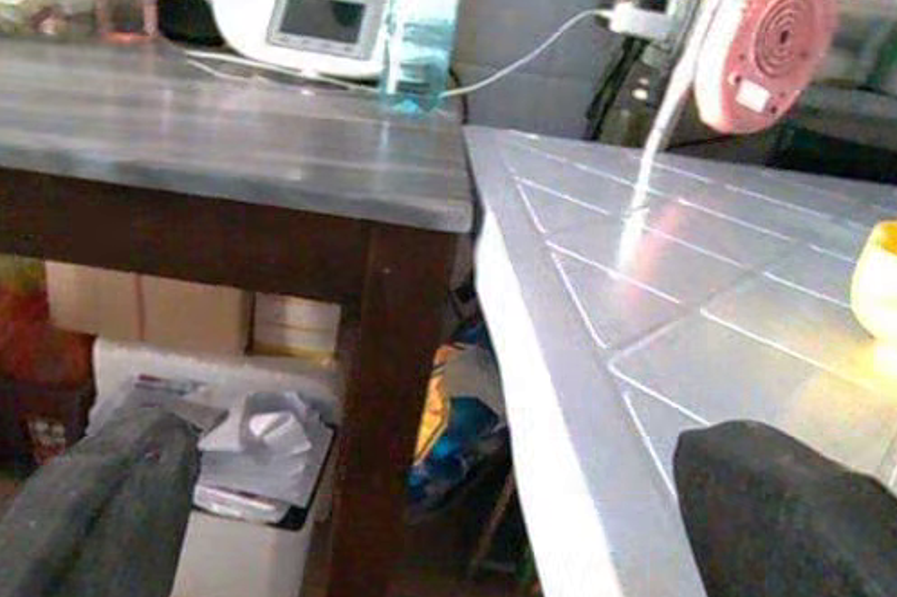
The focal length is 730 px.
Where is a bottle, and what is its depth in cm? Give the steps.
Position in the image: (423, 9)
Edge pixels: (389, 36), (452, 45)
Span in the image = √((452 − 389)² + (45 − 36)²) = 64 px
Physical span ≈ 6.4 cm
Depth = focal length × physical span ÷ span in the image = 730 × 6.4 ÷ 64 = 73.0 cm
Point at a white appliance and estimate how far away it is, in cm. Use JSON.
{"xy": [314, 24], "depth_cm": 81.8}
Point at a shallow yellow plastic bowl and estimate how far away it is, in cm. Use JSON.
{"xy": [896, 276], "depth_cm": 30.0}
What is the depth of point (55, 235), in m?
0.55
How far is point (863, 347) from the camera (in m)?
0.36
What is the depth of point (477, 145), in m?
0.68
